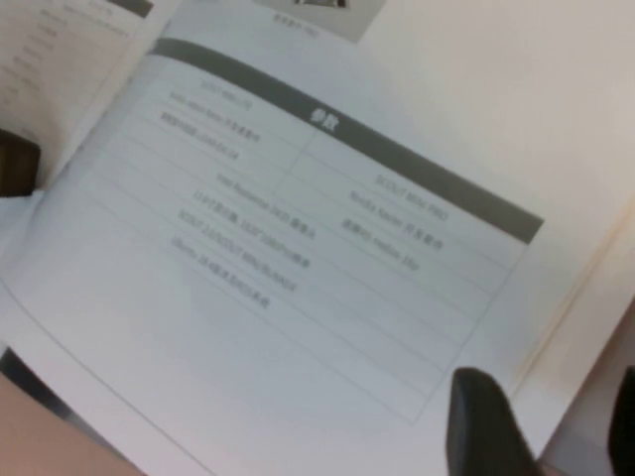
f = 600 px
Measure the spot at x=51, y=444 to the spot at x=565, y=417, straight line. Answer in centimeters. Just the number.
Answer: 17.9
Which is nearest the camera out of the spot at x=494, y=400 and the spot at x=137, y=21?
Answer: spot at x=494, y=400
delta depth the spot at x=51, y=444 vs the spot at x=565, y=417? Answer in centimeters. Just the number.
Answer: 5.9
